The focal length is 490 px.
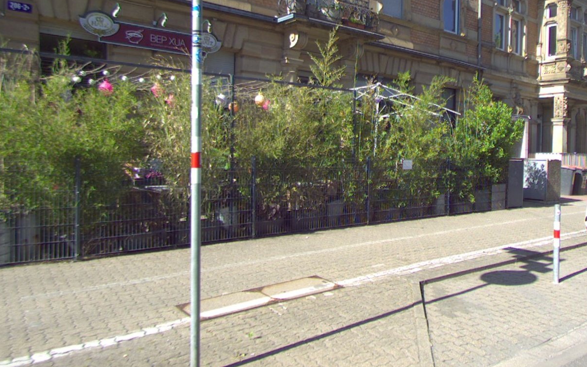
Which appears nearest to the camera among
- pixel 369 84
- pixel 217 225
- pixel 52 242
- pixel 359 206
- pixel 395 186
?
pixel 52 242

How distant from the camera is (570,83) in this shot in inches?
699

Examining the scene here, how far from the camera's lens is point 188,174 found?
293 inches

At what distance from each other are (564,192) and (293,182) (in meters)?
12.9

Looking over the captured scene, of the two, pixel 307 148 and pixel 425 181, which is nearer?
pixel 307 148

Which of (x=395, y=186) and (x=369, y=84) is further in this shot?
(x=369, y=84)

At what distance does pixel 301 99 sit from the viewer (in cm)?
887

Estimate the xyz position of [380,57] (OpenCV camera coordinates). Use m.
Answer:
(2.51, -3.46, 13.60)

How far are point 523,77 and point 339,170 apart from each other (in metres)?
12.1

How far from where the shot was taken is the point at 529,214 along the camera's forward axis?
433 inches

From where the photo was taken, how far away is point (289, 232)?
327 inches

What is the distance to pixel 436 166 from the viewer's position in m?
10.7

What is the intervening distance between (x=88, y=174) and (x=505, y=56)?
15.6 metres

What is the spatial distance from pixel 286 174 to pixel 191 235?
6.25 feet

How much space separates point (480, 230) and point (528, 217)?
99.9 inches

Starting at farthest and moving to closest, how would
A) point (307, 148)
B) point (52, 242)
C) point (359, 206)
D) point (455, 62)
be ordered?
point (455, 62) → point (359, 206) → point (307, 148) → point (52, 242)

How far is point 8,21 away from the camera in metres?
8.71

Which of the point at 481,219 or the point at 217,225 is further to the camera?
the point at 481,219

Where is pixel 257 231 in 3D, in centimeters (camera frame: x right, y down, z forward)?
(-56, 73, 798)

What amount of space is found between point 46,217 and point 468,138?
8801 millimetres

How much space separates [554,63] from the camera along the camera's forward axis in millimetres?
18908

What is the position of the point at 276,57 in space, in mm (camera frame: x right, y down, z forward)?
(-382, -2932, 11731)

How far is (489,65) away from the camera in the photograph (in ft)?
54.6
